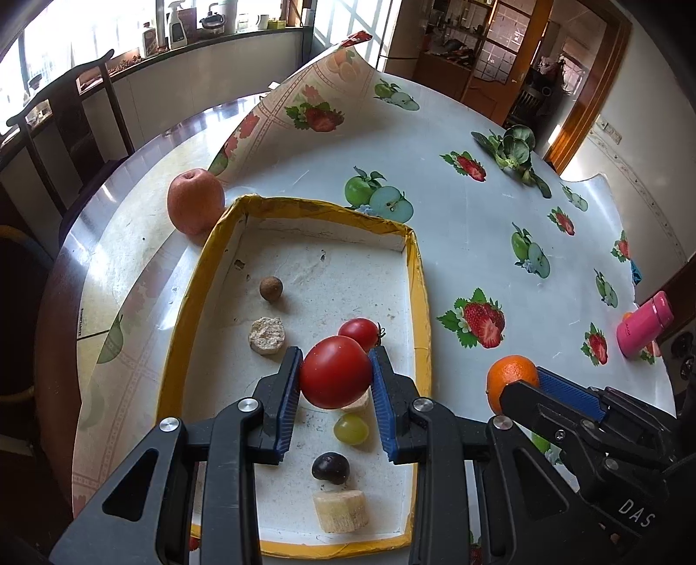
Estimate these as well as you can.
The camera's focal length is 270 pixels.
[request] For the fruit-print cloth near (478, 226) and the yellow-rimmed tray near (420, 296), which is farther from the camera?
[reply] The fruit-print cloth
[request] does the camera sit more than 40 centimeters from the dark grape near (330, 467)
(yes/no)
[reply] No
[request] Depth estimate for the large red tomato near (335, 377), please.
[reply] Approximately 10.2 centimeters
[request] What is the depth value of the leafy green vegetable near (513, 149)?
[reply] Approximately 40.5 centimeters
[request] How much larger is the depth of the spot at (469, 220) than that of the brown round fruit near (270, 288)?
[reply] Approximately 10.4 centimeters
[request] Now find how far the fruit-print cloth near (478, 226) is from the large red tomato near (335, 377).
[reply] Approximately 32.8 centimeters
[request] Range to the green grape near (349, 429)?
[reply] Approximately 17.5 centimeters
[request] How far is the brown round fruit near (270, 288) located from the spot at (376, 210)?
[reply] Approximately 17.2 centimeters
